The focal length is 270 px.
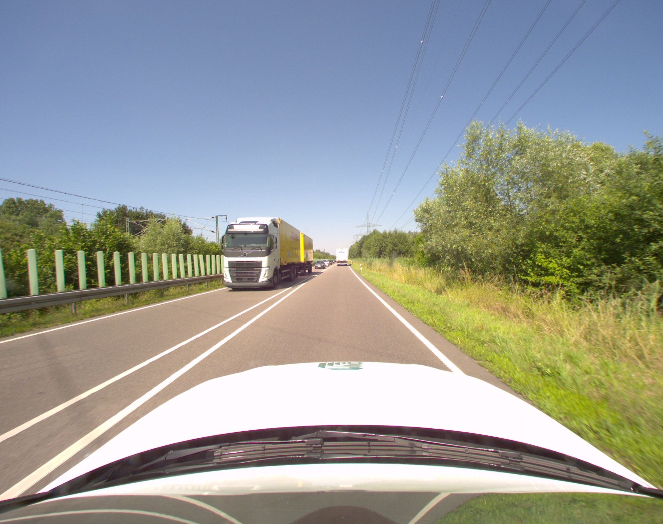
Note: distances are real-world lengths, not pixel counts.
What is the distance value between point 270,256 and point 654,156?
538 inches

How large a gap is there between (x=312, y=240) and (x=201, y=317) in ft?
82.8

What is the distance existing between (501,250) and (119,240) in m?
16.7

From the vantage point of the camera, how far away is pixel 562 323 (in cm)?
498

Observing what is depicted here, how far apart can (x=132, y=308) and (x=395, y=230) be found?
135 ft

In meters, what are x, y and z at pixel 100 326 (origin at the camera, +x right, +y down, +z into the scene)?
(-5.68, 1.56, 6.89)

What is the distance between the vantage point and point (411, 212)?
1945 centimetres

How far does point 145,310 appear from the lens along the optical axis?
9.03m

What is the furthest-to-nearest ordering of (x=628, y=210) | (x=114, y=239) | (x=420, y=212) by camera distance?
(x=420, y=212)
(x=114, y=239)
(x=628, y=210)

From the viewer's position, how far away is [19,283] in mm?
9330

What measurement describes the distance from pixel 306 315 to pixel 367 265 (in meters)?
32.4

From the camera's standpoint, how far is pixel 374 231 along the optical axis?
2380 inches

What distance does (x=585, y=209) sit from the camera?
7.90 metres

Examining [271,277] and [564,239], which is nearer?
[564,239]

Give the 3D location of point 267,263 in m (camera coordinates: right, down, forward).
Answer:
(-3.46, 0.10, 14.82)

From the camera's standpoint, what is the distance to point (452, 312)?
22.8 ft

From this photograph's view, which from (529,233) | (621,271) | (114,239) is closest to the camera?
(621,271)

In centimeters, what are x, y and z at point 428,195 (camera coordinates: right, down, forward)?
(631, -428, 1771)

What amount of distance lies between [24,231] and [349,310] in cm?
5025

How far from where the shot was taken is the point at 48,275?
11.5 meters

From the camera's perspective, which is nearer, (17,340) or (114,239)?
(17,340)

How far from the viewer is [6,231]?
34422mm

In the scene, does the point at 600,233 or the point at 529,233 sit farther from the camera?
the point at 529,233
